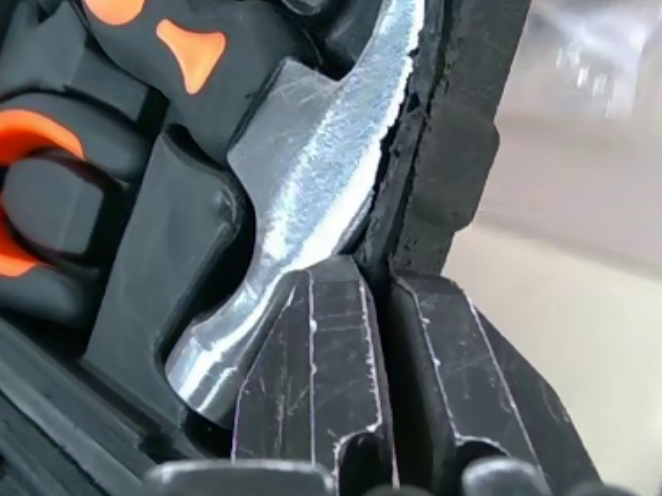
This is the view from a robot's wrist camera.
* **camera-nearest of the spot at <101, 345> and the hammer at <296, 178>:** the hammer at <296, 178>
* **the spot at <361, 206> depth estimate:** 103 mm
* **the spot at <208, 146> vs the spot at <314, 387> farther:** the spot at <208, 146>
